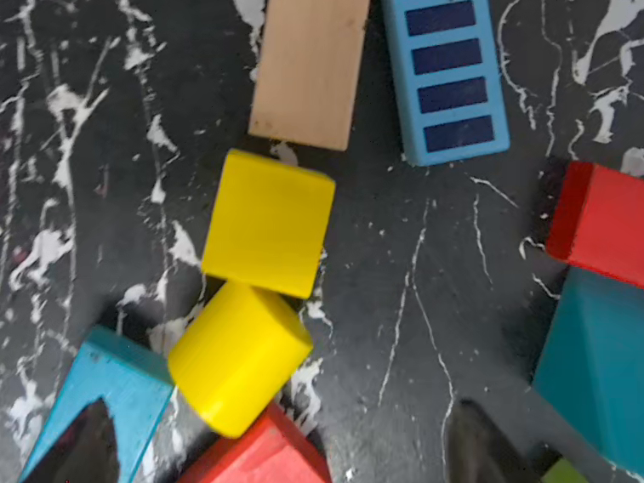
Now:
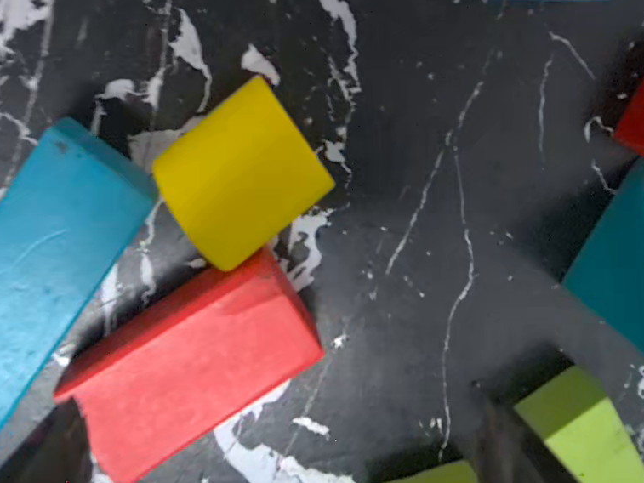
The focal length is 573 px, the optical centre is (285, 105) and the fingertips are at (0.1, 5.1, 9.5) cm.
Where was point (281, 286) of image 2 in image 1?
[287, 436]
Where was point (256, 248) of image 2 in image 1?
[258, 413]
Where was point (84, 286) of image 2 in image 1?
[128, 465]
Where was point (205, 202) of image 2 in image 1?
[210, 385]
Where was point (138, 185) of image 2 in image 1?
[158, 375]
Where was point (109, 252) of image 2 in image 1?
[144, 432]
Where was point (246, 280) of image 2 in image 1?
[257, 437]
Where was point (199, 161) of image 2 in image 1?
[201, 352]
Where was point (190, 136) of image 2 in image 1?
[192, 330]
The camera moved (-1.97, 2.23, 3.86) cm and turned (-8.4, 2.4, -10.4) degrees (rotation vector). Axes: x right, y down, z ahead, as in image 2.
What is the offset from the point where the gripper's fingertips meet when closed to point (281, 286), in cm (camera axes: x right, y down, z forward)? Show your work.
Match in image 1: (287, 436)
Lens distortion: small, but non-square pixels can throw off triangulation
Depth by eye ≈ 13.9 cm
Right of the camera ≈ -0.1 cm
Down from the camera ≈ 4.1 cm
Offset = (right, down, depth) − fingertips = (-0.1, 4.1, 13.9) − (0.1, 5.1, 9.5) = (-0.2, -1.0, 4.4) cm
Between the fingers? no
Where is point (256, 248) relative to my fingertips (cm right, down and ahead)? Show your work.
Match in image 1: (258, 413)
Lens distortion: small
Corrected for the turn = (258, 413) rotated by (8.4, -2.4, 10.4) degrees = (192, 302)
Disparity in x = 192 − 256 = -64 px
Pixels from centre = 192 − 285 = -93 px
Depth = (focal length × move right − pixels from centre × move ahead) ÷ disparity = (573 × (-1.97) − (-93) × 3.86) ÷ (-64) = (-1128.81 − (-358.98)) ÷ (-64) = -769.83 ÷ (-64) = 12.0 cm
Right of the camera ≈ -0.6 cm
Down from the camera ≈ 2.8 cm
Offset = (right, down, depth) − fingertips = (-0.6, 2.8, 12.0) − (0.1, 5.1, 9.5) = (-0.7, -2.3, 2.5) cm
Between the fingers? no
